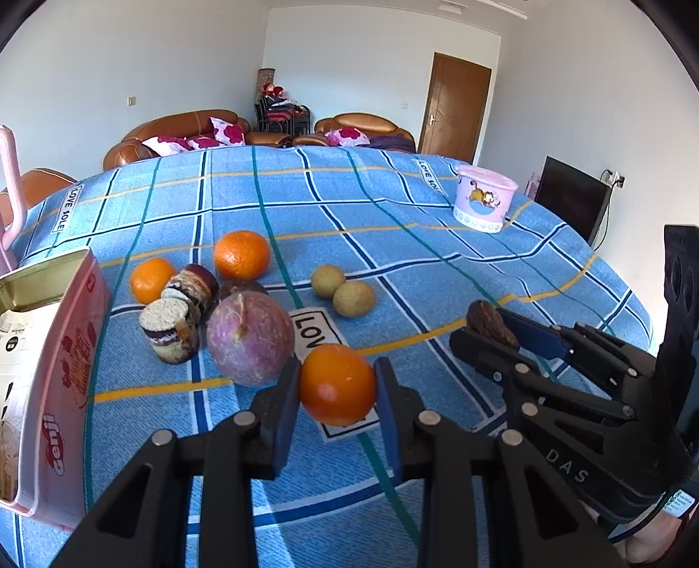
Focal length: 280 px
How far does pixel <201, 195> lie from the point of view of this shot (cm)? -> 31.1 cm from the camera.
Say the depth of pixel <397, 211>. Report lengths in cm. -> The camera is 36.2 cm from pixel <397, 211>.
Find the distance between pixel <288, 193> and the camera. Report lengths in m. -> 0.355 m or so.
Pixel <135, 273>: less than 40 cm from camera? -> yes
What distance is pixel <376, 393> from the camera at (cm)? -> I'd estimate 10.6 cm.
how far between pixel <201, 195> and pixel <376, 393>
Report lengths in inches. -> Approximately 13.0 in.
